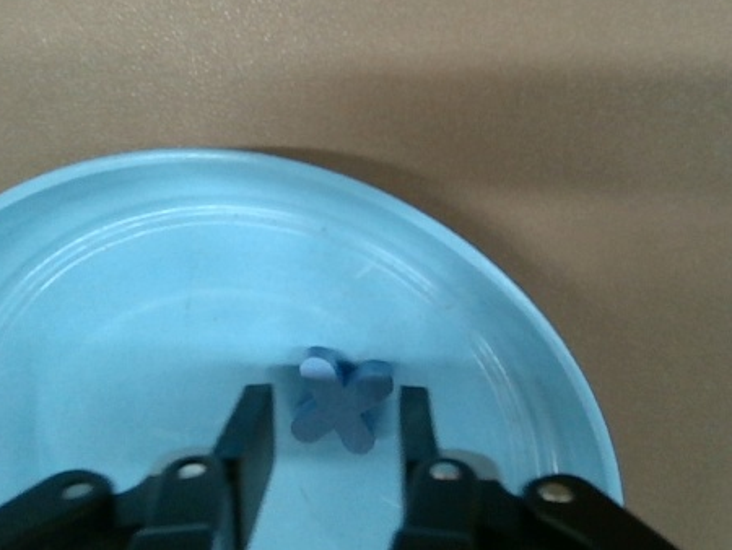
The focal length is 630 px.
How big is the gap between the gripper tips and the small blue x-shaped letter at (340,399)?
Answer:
1.3 centimetres.
